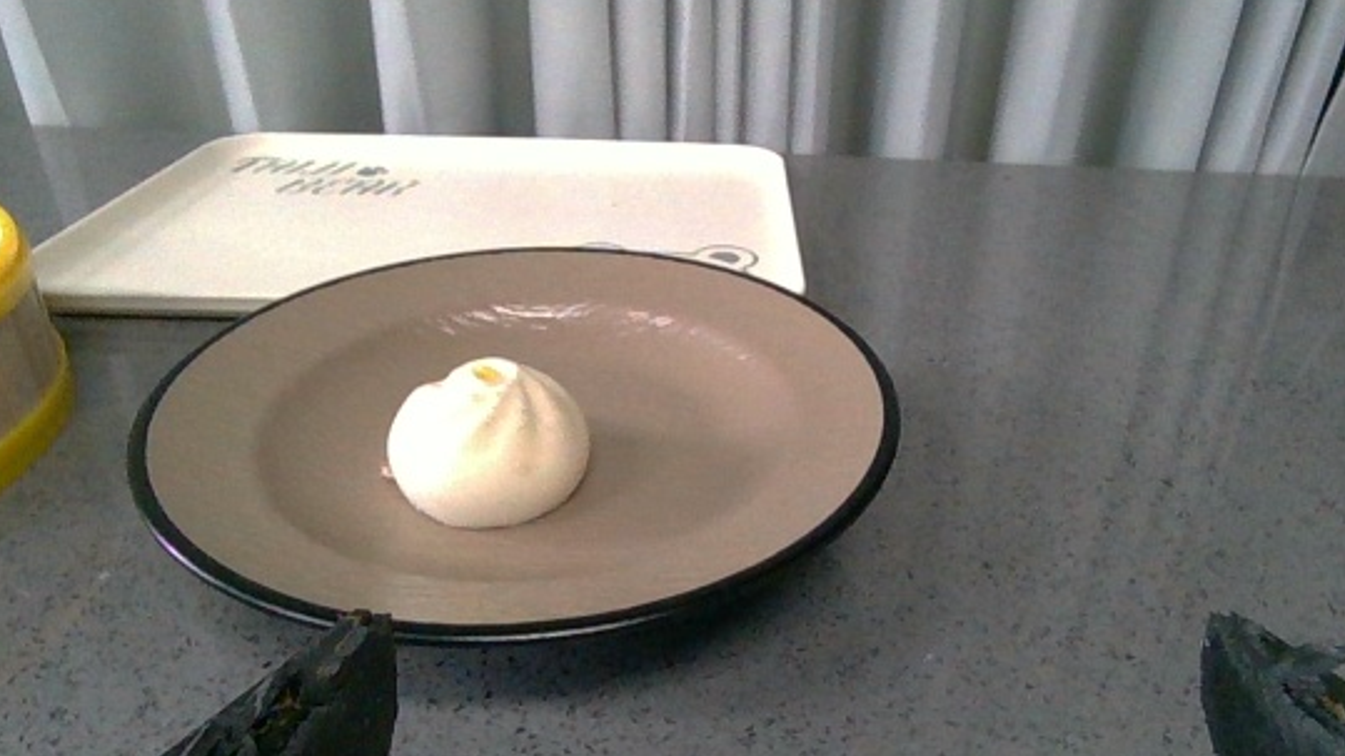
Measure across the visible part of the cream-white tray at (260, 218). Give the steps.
Physical size ≈ 40.2 cm
Edges: (66, 230), (790, 201)
Size in pixels = √((790 - 66)² + (230 - 201)²) = 725 px
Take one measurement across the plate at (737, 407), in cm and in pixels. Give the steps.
Physical size ≈ 21.3 cm
Edges: (130, 459), (898, 430)
Size in pixels = √((898 - 130)² + (459 - 430)²) = 769 px
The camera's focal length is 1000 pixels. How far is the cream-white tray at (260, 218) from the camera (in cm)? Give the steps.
Depth = focal length × physical size / size in pixels = 1000 × 40.2 / 725 = 55.4 cm
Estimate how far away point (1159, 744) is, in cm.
25.2
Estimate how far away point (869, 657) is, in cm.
27.9
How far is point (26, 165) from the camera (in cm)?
67.7
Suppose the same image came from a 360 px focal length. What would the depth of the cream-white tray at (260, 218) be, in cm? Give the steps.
Depth = focal length × physical size / size in pixels = 360 × 40.2 / 725 = 20.0 cm
